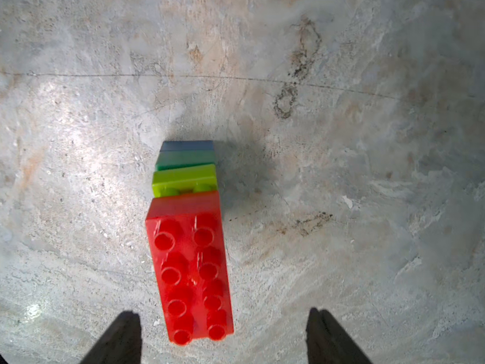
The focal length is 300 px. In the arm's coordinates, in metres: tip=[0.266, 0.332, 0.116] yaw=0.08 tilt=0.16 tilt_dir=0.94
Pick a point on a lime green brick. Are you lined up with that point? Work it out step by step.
Lime green brick: pixel (194, 179)
Spot straight below the gripper: (208, 253)
Offset right in the image ≈ -0.005 m
Offset up in the image ≈ 0.021 m
Image right, in the arm's axes = (cos(yaw), sin(yaw)) = (cos(0.08), sin(0.08)) = (0.997, 0.080)
Image up, in the arm's axes = (-sin(yaw), cos(yaw)) = (-0.080, 0.997)
Move = offset right × image right + offset up × image up = -0.005 × (0.997, 0.080) + 0.021 × (-0.080, 0.997) = (-0.007, 0.021) m
Goal = tip + move = (0.266, 0.332) + (-0.007, 0.021) = (0.259, 0.353) m
Distance to move = √((-0.007)² + 0.021²) = 0.022 m
Lined up (within 0.02 m)? 0.022 ≥ 0.02, so no
